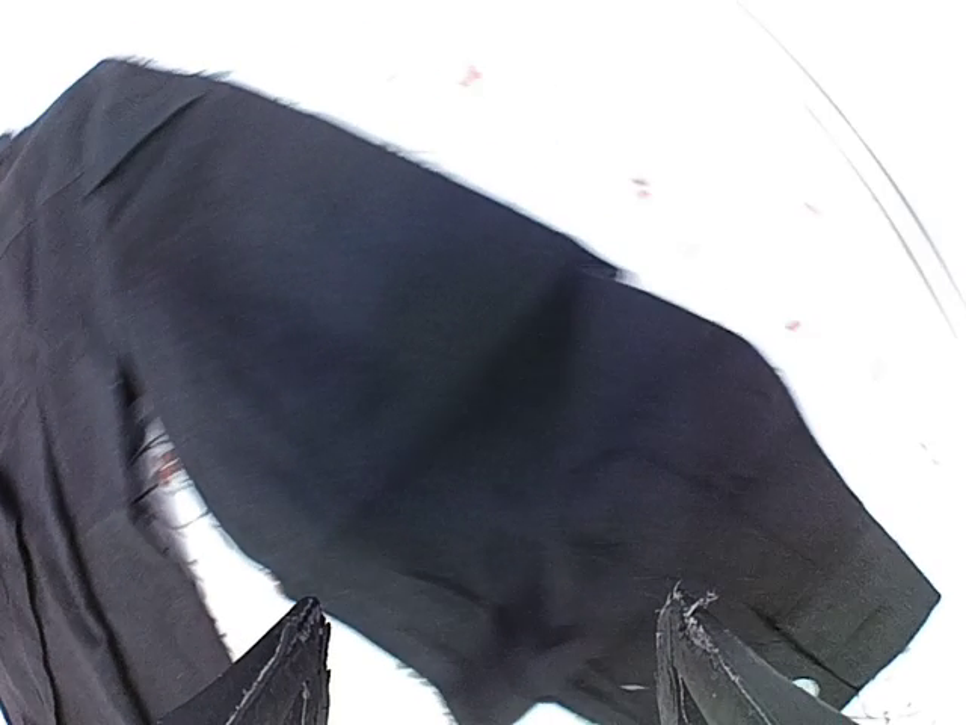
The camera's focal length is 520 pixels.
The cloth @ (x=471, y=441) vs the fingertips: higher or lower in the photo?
higher
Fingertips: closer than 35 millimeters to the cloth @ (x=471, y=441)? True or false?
false
